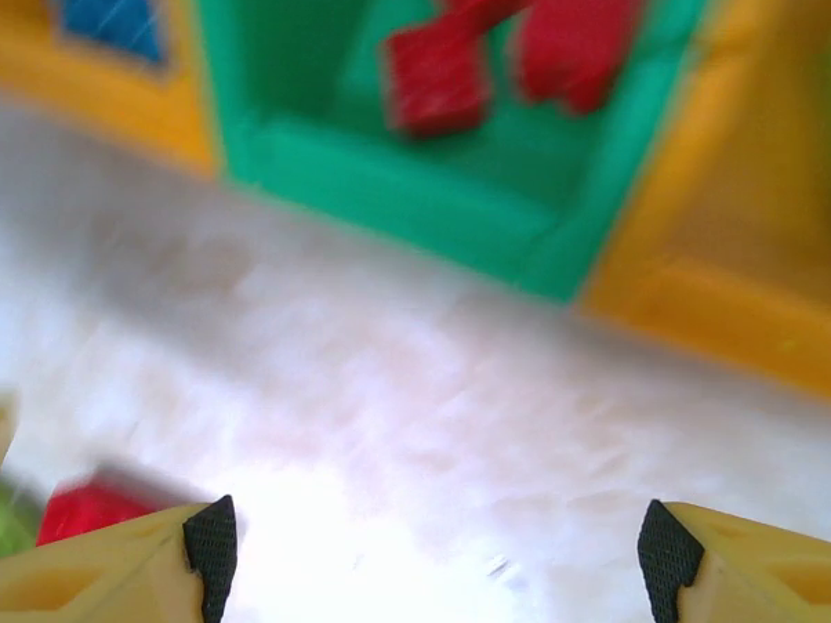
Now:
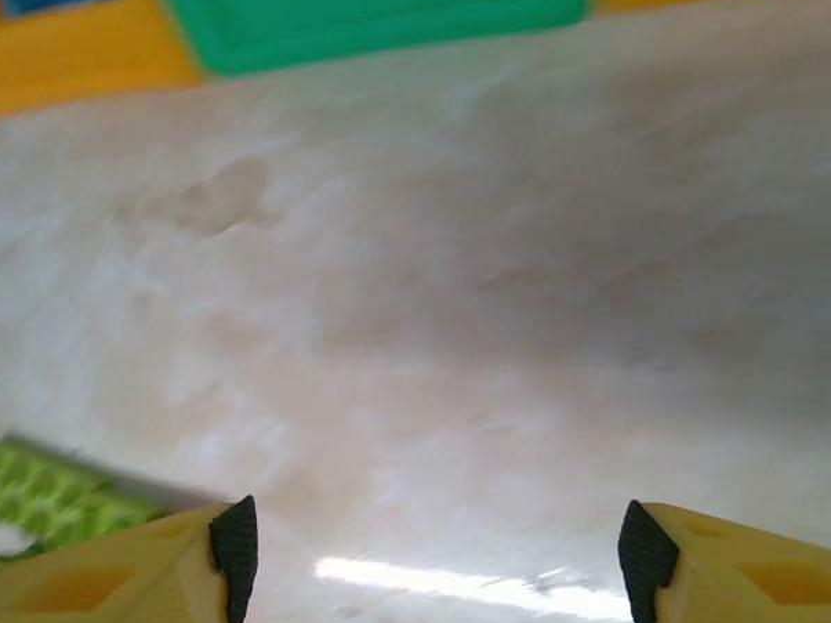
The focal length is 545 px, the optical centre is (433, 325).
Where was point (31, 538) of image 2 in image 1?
out of view
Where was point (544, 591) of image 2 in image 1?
out of view
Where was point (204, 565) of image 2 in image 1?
on the gripper
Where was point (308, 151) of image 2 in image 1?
[298, 263]
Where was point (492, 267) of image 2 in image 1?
[418, 441]
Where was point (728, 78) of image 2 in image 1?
[661, 377]
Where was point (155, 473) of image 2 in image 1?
[44, 485]
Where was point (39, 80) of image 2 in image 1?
[61, 100]
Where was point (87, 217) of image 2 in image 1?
[61, 215]
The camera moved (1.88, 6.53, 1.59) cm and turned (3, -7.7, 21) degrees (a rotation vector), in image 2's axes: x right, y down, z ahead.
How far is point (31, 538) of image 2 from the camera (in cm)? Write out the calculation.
In image 1: out of view, so can't triangulate
Depth ≈ 22.4 cm
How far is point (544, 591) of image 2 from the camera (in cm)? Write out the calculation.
In image 1: out of view, so can't triangulate
Depth ≈ 17.0 cm
